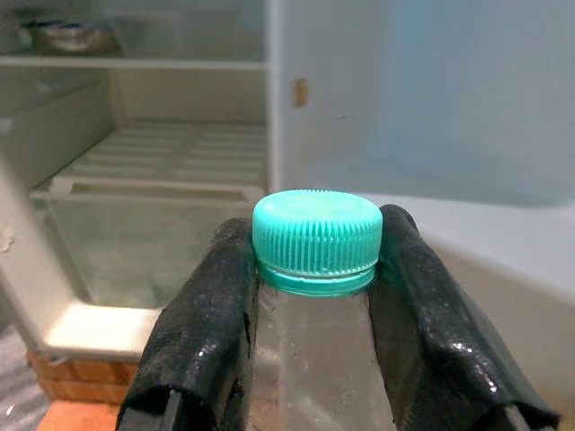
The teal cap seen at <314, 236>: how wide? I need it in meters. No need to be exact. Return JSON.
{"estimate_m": 0.03}
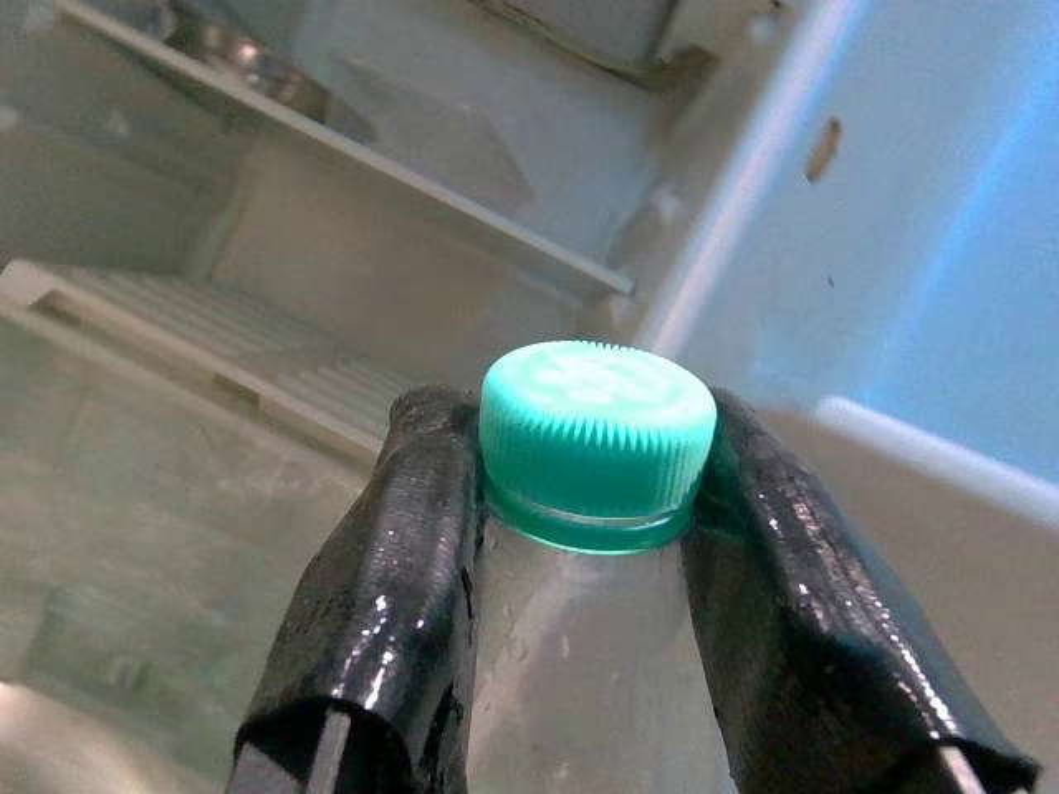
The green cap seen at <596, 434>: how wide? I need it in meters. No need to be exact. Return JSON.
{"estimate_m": 0.03}
